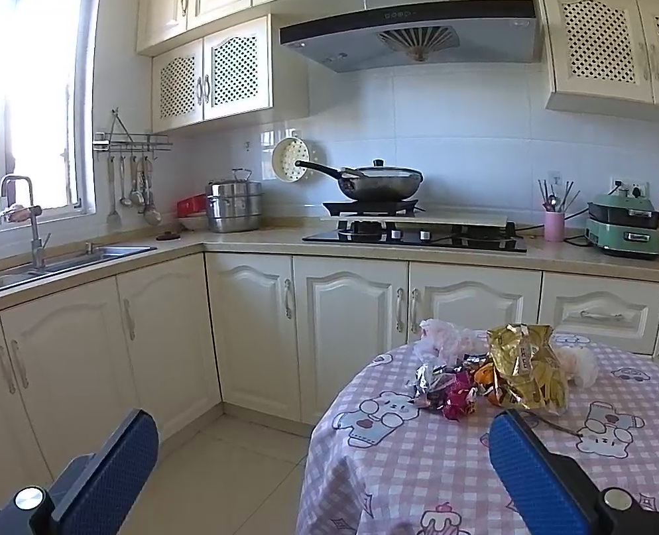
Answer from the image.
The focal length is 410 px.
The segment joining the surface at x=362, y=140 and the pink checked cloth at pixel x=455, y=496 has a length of 169cm.
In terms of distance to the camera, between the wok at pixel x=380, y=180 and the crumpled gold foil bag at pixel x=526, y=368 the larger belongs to the wok.
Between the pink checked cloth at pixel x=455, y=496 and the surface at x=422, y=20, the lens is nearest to the pink checked cloth at pixel x=455, y=496.
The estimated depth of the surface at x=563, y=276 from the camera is 104cm.
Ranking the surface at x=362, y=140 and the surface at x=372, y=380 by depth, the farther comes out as the surface at x=362, y=140.
